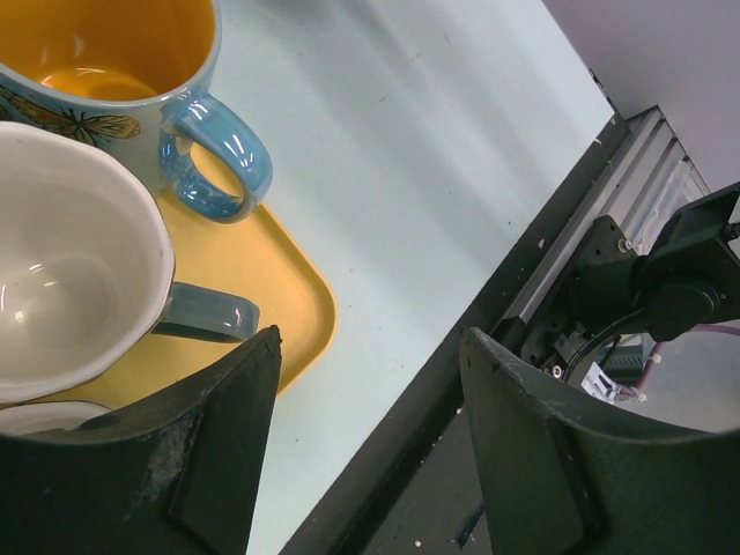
> To make the mug @ column 111, row 75 as far from the camera as the handle @ column 197, row 312, which way would the mug @ column 111, row 75 need to move, away from the camera or toward the camera?
toward the camera
> Which of the image's two halves, right or left, should you print if you want the handle @ column 197, row 312 out of the print?
right
> If I tell someone to run a cable straight from the camera to one object, which needs less cable, the mug @ column 111, row 75 or the handle @ column 197, row 312?
the handle
